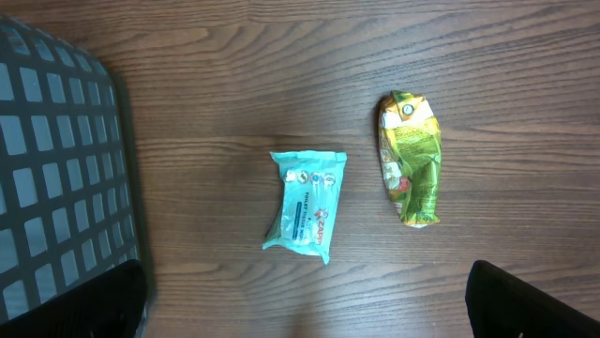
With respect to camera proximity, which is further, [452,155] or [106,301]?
[452,155]

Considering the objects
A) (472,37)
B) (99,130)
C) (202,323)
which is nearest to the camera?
(99,130)

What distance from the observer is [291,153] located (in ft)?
1.121

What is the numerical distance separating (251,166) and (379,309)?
0.241 metres

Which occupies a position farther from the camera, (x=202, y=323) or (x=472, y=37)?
(x=202, y=323)

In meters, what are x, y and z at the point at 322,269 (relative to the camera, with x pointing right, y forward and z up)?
(0.026, 0.383, -0.125)

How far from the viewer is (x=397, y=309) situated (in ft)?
1.256

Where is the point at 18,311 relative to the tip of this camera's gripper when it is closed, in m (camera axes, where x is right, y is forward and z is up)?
(-0.188, 0.107, -0.061)

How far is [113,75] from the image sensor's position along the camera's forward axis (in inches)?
14.32

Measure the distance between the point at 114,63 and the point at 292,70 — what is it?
0.701 feet

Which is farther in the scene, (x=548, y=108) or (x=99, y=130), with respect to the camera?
(x=548, y=108)

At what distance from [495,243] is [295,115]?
11.02 inches

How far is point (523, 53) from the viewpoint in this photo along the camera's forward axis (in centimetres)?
31.9

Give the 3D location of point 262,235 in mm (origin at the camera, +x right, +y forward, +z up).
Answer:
(-49, 382, -81)

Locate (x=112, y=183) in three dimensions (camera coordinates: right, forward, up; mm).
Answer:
(-192, 307, -14)

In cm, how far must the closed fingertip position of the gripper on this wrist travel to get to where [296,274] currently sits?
30.8

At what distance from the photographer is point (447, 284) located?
1.219 feet

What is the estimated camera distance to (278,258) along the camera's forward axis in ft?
1.265

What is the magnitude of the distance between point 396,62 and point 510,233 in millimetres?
239

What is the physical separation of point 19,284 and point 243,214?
21.3 cm

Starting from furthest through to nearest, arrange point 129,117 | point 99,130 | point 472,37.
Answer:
point 129,117 > point 472,37 > point 99,130

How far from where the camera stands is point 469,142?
34.0 centimetres

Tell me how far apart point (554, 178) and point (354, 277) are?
0.254 m

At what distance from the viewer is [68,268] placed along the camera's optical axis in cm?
24.5

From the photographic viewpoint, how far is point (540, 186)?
0.341 metres

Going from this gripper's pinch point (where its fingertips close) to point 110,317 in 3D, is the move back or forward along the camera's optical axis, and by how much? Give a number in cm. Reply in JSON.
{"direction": "back", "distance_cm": 1.9}

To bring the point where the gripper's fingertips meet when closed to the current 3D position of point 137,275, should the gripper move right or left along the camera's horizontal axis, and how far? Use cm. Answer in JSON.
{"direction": "left", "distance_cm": 4.6}
